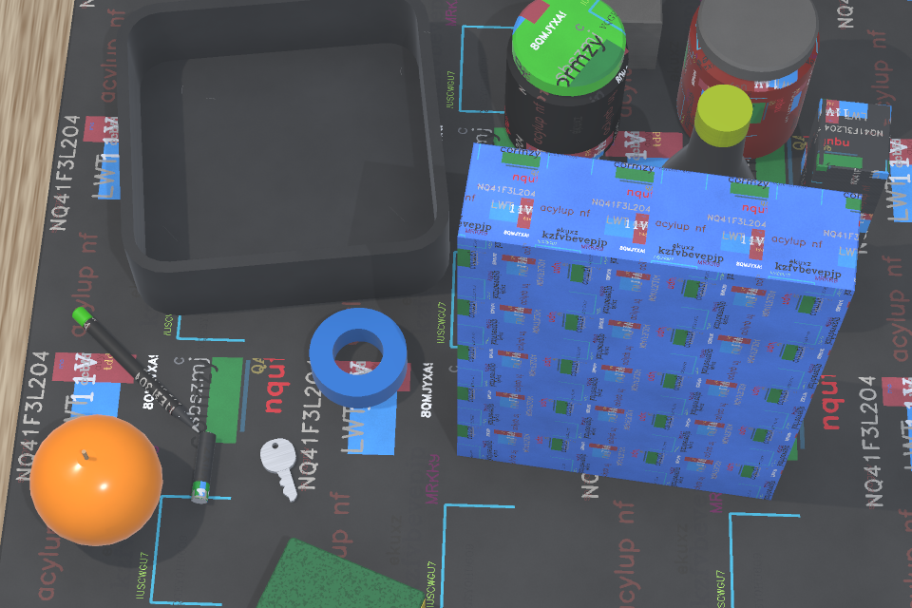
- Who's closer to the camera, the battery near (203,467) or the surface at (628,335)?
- The surface at (628,335)
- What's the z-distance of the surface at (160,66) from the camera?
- 1.39 m
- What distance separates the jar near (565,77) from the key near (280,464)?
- 0.30 m
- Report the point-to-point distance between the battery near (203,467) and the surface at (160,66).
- 0.30 m
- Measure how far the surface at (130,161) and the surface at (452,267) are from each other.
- 0.22 m
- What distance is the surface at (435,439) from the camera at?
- 1.28 m
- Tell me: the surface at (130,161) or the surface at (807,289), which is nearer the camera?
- The surface at (807,289)
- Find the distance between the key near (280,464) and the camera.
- 1.26 m
